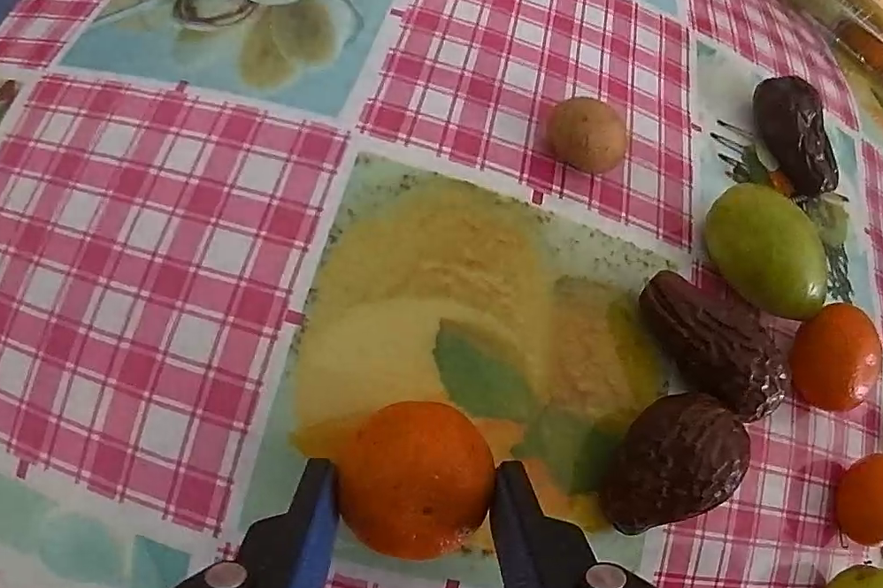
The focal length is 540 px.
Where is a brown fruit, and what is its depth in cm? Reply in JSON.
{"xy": [720, 344], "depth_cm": 13.4}
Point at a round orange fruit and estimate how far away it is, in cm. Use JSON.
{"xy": [416, 472], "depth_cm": 10.7}
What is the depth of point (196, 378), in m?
0.13
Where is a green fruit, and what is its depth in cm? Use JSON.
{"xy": [770, 253], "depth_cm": 14.2}
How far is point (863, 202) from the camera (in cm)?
20.0
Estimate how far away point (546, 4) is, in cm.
19.1
